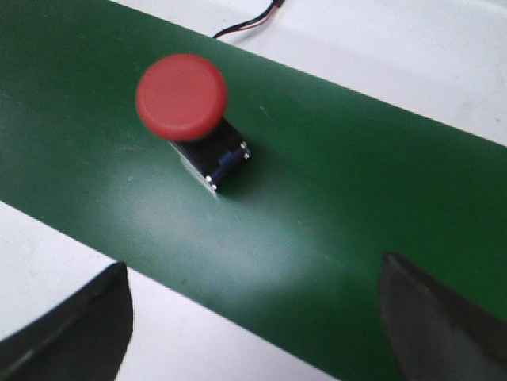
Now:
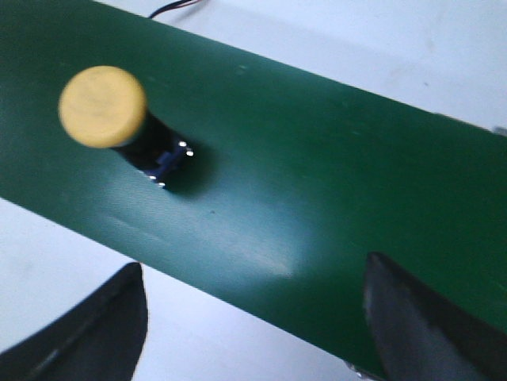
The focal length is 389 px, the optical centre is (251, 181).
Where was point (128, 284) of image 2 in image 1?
on the gripper
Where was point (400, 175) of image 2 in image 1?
[496, 220]
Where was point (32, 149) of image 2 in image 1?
[96, 172]
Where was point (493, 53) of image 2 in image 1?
out of view
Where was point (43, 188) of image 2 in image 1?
[107, 214]
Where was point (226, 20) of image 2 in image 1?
[287, 43]
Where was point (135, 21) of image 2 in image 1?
[209, 42]
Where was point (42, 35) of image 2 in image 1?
[109, 52]
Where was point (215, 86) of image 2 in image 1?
[292, 115]
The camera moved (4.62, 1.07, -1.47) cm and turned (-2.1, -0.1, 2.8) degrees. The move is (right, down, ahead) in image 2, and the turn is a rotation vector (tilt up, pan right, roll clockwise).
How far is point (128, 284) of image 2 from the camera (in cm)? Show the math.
Same point in image 1: it moves with the camera, so can't triangulate
Depth ≈ 9.8 cm
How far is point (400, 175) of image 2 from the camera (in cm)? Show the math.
Same point in image 1: (496, 220)
Lens distortion: small
Corrected for the turn = (496, 220) rotated by (2.1, 0.1, -2.8) degrees = (498, 194)
Shift in x = 498 - 400 = 98 px
Pixels from centre = 498 - 251 = 247 px
Depth = (focal length · move right - pixels from centre · move ahead) / shift = (389 · 4.62 - 247 · (-1.47)) / 98 = (1797.18 - (-363.09)) / 98 = 2160.27 / 98 = 22.0 cm
